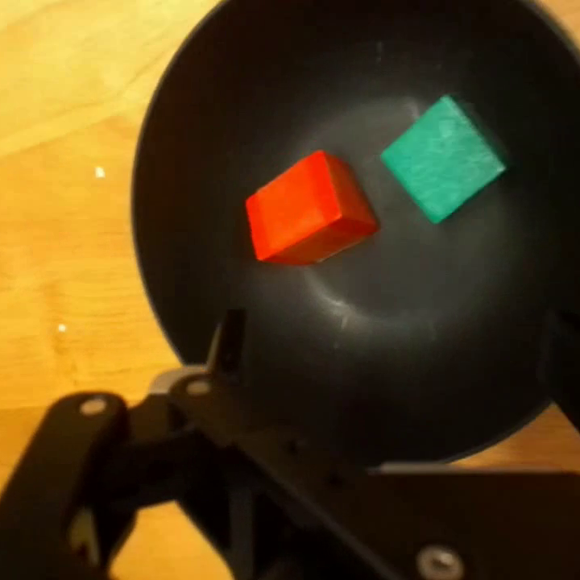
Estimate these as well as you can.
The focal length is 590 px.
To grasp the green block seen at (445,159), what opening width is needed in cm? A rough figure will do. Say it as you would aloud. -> three centimetres
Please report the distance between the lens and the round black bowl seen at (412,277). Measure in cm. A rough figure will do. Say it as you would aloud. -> twenty-five centimetres
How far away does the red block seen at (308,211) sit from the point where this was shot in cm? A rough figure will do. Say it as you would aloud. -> twenty-three centimetres
